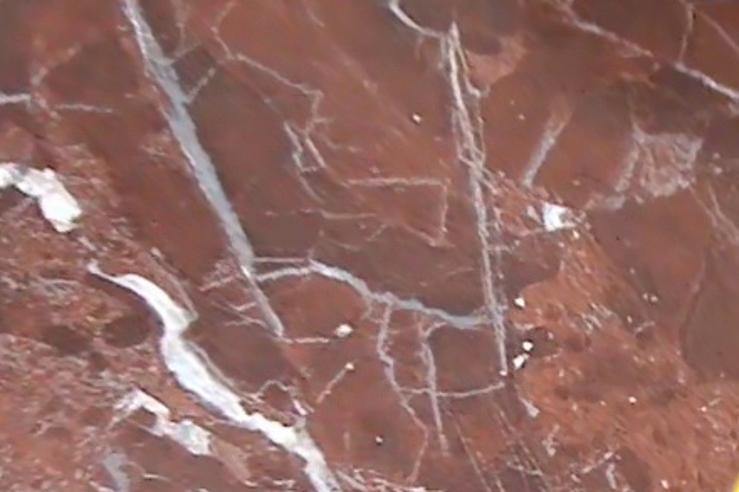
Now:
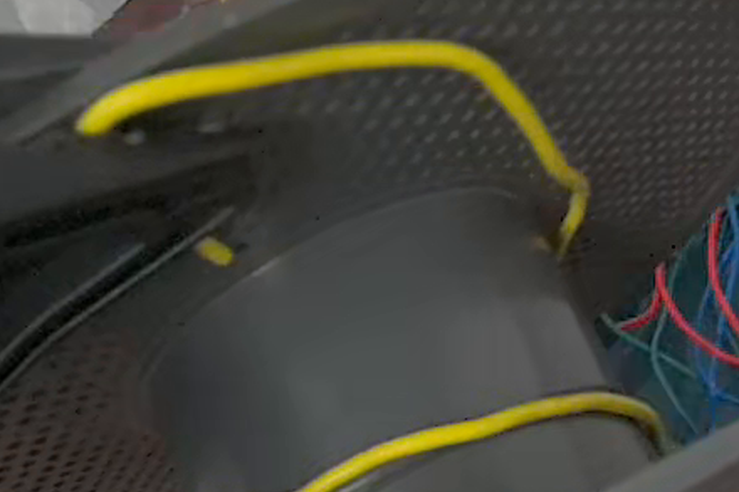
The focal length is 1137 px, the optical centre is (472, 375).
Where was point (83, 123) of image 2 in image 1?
moved
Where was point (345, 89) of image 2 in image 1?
moved
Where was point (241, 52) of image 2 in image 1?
moved
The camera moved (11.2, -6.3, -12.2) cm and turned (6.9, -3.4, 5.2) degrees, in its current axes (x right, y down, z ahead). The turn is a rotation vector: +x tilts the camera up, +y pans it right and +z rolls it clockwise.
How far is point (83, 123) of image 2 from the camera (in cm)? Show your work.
Match in image 1: it moved, so can't triangulate
Estimated depth ≈ 12.6 cm
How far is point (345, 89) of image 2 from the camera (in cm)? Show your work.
Match in image 1: it moved, so can't triangulate
Estimated depth ≈ 14.1 cm
